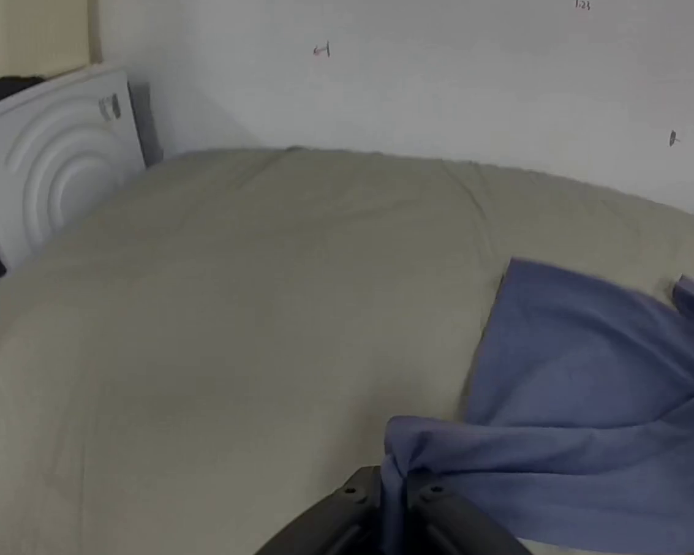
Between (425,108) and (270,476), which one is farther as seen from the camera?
(425,108)

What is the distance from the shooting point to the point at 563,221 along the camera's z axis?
0.501 metres

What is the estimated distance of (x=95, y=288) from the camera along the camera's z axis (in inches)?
15.88

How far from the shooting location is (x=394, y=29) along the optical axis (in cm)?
75.6

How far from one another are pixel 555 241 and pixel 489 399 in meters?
0.322

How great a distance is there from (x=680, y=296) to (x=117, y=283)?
29.06 inches

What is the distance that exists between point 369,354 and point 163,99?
3.977ft

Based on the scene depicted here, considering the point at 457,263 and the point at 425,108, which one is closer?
the point at 457,263

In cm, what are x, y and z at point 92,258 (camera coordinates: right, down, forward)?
(-41.4, -4.3, 47.6)

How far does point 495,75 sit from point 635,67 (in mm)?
396

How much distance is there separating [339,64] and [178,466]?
37.84 inches

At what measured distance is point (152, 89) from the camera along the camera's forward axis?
1.010 meters

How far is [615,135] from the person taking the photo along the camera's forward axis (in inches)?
28.00

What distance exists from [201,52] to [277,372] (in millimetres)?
1088

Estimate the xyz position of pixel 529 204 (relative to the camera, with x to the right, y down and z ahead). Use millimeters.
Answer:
(320, -138, 558)

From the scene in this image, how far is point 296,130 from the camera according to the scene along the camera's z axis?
3.241 feet

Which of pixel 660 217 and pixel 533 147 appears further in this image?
pixel 533 147

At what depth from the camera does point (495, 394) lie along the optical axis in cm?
23.9

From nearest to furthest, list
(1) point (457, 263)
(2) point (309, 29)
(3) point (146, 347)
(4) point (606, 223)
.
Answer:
(3) point (146, 347) < (1) point (457, 263) < (4) point (606, 223) < (2) point (309, 29)

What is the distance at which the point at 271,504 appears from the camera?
188mm

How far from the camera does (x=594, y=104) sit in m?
0.694

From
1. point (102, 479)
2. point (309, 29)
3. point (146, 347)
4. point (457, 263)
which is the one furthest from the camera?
point (309, 29)

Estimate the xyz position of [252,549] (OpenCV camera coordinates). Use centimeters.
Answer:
(-6.3, 16.0, 16.3)
